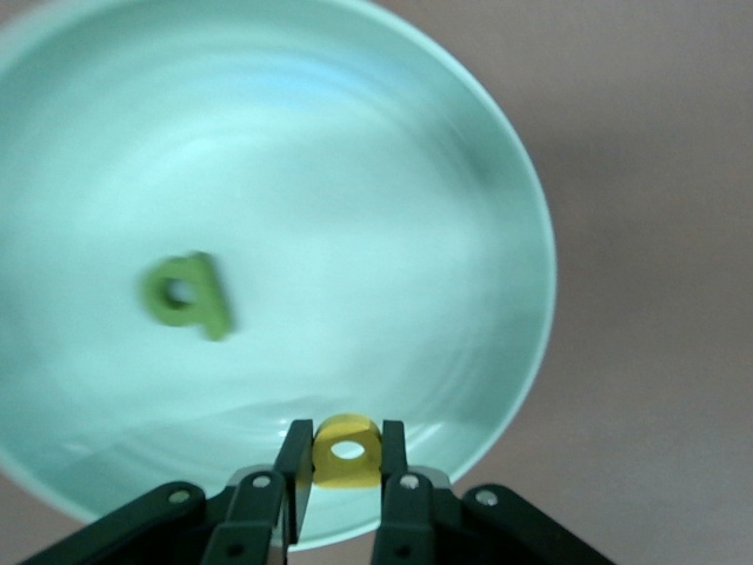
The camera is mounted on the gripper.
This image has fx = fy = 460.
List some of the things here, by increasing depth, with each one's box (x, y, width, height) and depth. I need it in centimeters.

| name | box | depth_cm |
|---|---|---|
| green plastic letter | [142, 253, 90, 88] | 16.0 |
| light teal bowl | [0, 0, 555, 520] | 16.4 |

